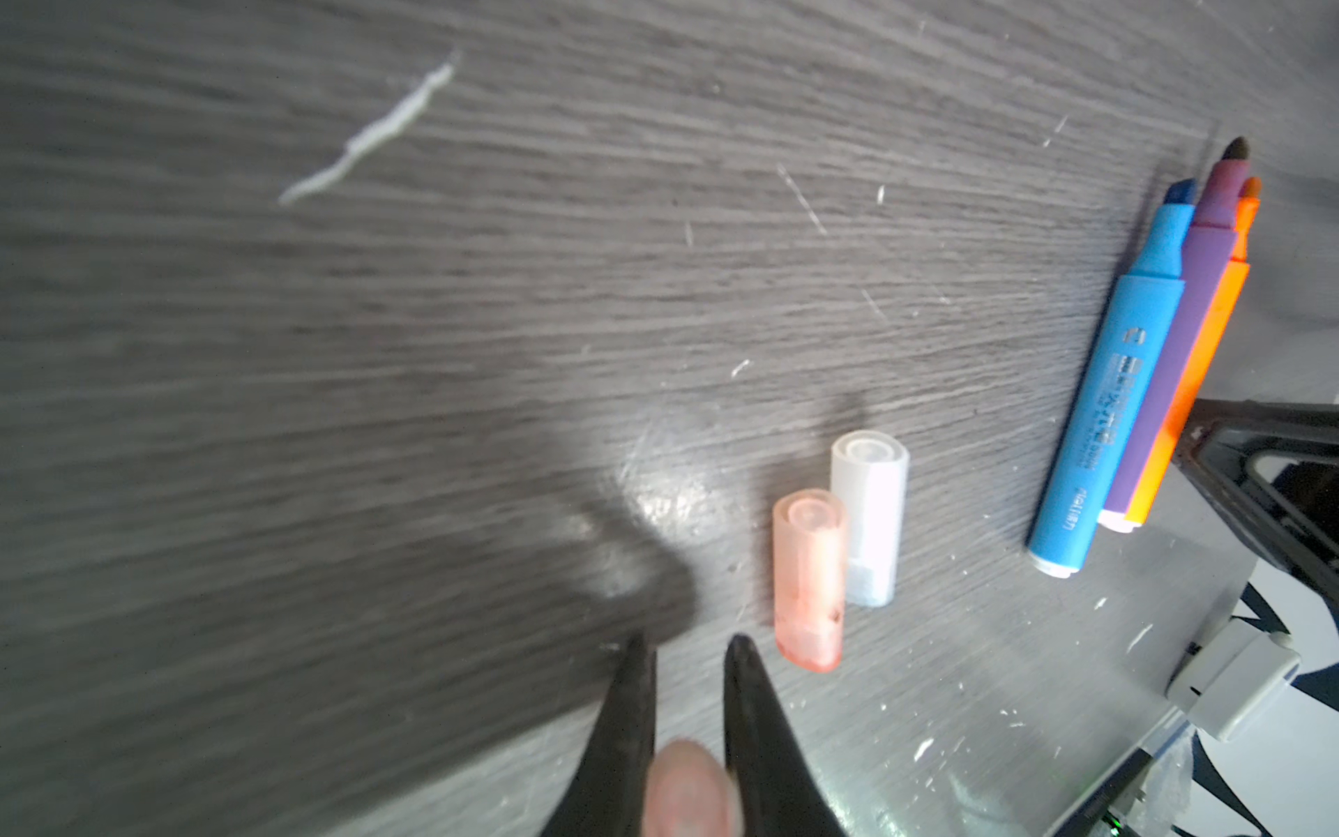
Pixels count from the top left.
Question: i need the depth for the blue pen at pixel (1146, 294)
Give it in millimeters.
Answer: ~140mm

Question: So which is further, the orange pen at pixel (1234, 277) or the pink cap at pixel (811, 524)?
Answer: The orange pen

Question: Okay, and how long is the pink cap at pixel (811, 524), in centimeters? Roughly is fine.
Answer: ~4cm

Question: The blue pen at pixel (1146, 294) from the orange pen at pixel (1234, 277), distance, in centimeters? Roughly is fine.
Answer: ~5cm

